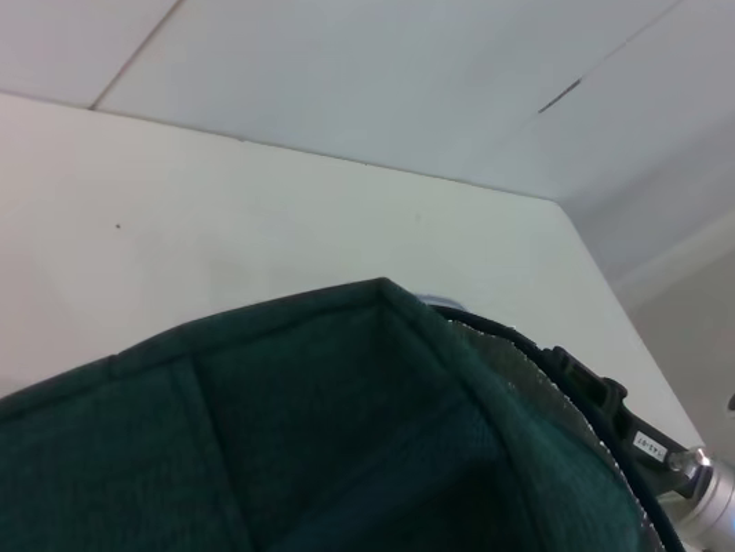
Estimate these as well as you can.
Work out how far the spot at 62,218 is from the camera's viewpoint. about 0.424 metres
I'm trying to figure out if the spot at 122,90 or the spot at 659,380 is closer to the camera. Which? the spot at 122,90
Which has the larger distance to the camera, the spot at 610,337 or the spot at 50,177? the spot at 610,337
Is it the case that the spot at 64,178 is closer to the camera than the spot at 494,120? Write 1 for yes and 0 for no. 1
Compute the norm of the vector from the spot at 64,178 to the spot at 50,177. about 0.008 metres
